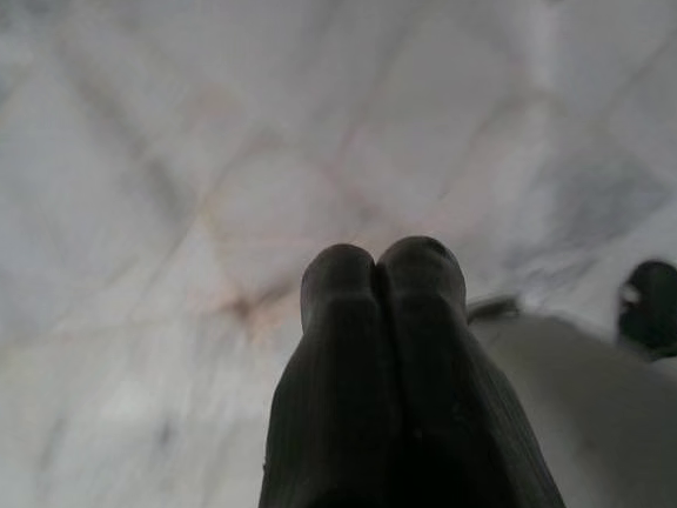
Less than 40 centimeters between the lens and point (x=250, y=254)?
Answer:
No
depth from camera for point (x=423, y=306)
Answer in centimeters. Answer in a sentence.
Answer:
Looking through the camera, point (x=423, y=306) is about 6.9 centimeters away.
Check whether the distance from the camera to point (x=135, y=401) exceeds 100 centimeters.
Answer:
No
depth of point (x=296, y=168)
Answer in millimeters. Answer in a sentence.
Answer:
Point (x=296, y=168) appears at a camera distance of 631 millimeters.
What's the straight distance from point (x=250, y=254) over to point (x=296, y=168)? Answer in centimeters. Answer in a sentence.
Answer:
The distance separating point (x=250, y=254) and point (x=296, y=168) is roughly 12.8 centimeters.
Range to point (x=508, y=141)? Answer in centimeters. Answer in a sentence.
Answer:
Seen from the camera, point (x=508, y=141) lies at a depth of 61.4 centimeters.
